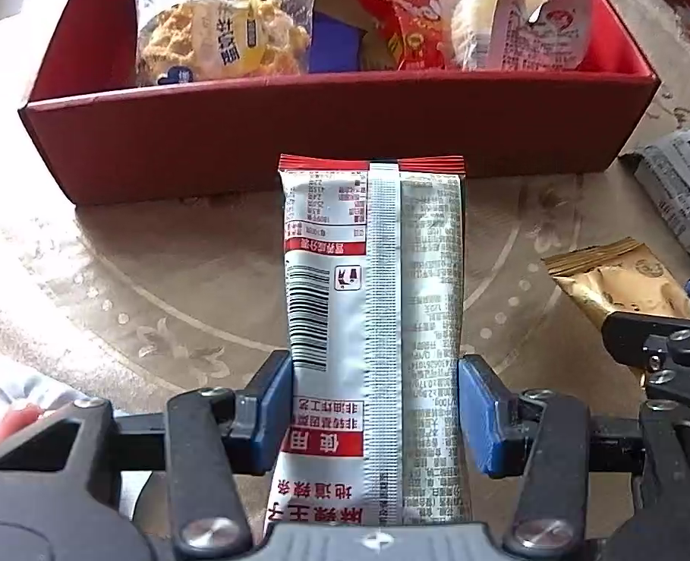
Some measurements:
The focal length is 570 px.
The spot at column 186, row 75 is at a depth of 9 inches.
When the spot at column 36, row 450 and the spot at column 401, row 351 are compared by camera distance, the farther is the spot at column 401, row 351.
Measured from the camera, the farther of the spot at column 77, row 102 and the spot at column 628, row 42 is the spot at column 628, row 42.
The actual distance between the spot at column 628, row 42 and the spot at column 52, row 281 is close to 11 inches.
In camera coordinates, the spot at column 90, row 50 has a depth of 10 inches.
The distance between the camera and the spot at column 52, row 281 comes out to 9 inches.
